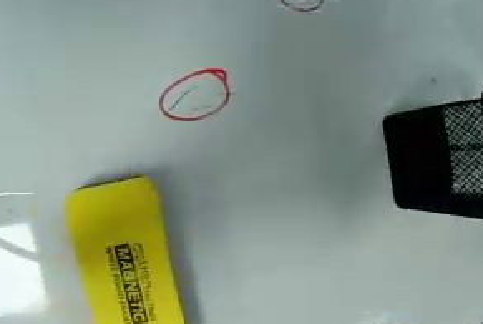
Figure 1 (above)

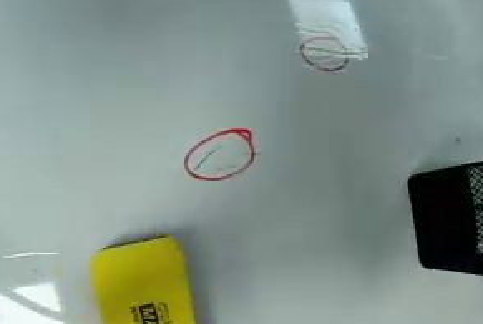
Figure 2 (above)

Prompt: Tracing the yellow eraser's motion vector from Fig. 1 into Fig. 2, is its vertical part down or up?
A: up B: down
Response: B: down

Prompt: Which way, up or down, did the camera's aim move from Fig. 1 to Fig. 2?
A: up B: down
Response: A: up

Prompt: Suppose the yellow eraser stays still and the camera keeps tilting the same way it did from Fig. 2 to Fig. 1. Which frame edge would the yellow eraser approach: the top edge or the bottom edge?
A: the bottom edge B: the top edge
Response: B: the top edge

